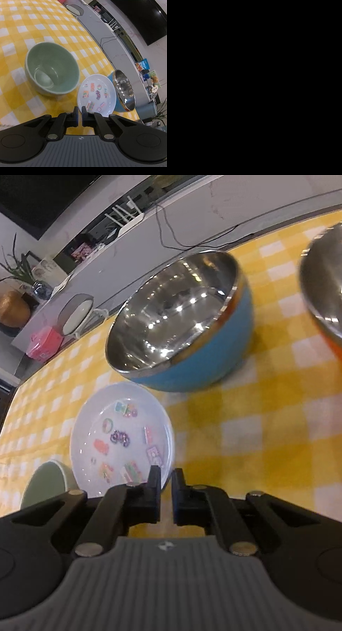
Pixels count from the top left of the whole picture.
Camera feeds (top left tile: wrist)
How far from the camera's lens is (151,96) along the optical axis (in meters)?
1.407

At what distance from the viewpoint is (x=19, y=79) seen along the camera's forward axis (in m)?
0.138

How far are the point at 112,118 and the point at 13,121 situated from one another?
136 millimetres

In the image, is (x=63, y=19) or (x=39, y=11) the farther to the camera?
(x=63, y=19)

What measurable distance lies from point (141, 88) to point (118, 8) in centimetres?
142.5

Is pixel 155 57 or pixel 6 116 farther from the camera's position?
pixel 155 57

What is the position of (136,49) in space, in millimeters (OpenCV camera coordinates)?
(910, -578, 1374)

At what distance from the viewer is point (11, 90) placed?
0.122 meters

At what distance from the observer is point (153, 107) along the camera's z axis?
1.159 metres

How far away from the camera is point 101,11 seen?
1395mm

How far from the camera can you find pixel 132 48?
140.6 cm

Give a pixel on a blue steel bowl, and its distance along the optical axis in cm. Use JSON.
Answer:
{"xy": [123, 92], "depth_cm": 28.3}

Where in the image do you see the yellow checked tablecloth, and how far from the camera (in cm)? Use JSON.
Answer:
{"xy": [9, 38], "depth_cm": 14.3}

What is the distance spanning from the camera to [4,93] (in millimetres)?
112

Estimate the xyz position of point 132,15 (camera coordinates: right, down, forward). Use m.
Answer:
(0.786, -1.070, 1.074)

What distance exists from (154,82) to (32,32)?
177.5 cm

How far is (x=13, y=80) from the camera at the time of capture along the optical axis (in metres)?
0.130

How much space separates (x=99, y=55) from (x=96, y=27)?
1.272m

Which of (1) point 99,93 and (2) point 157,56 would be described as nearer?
(1) point 99,93

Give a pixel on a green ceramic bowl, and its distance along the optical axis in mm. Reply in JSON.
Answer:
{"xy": [52, 72], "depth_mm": 180}

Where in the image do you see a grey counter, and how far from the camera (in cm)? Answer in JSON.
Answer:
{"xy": [106, 36], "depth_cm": 133.9}
